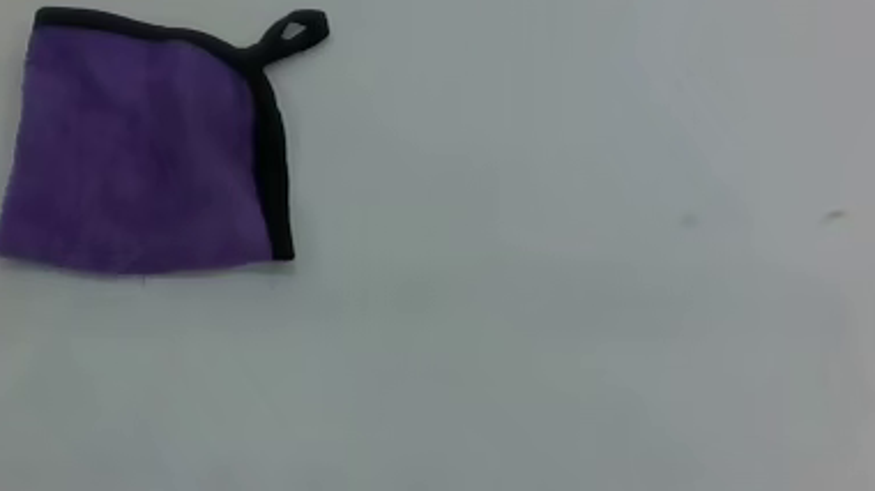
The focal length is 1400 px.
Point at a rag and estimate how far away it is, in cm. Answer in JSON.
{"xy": [143, 144], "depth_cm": 58.3}
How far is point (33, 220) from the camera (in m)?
0.564
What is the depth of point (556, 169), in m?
0.585
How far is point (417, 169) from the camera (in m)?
0.584
